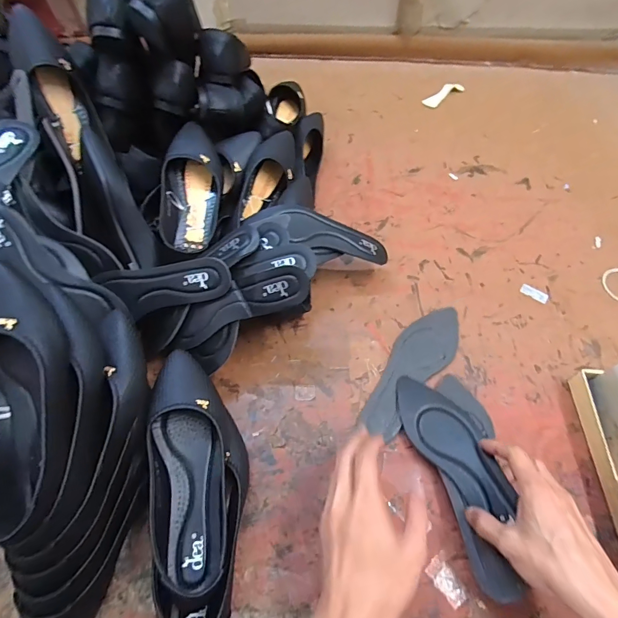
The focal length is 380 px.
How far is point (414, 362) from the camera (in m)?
0.528
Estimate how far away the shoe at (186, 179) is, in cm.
57.0
